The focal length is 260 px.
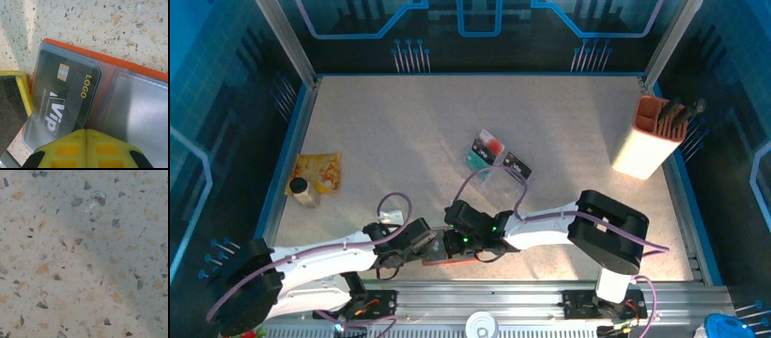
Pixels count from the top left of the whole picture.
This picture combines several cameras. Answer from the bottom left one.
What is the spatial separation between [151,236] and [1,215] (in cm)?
5.1

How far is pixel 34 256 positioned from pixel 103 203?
0.096ft

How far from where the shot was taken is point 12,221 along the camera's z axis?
90 millimetres

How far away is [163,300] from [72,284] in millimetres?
32

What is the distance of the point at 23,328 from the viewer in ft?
0.29

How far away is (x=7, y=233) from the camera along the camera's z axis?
8.9 centimetres

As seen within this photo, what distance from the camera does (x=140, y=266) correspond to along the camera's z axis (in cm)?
8.9

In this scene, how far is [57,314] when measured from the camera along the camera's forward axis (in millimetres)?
88

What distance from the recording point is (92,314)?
0.289ft

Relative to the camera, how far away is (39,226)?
0.09 m

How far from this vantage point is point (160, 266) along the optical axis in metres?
0.09

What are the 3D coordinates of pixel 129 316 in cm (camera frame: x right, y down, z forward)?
(1.6, 2.1, 8.8)

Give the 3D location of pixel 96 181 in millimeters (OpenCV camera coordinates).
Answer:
(4, -24, 90)

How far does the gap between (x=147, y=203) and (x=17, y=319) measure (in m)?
0.06
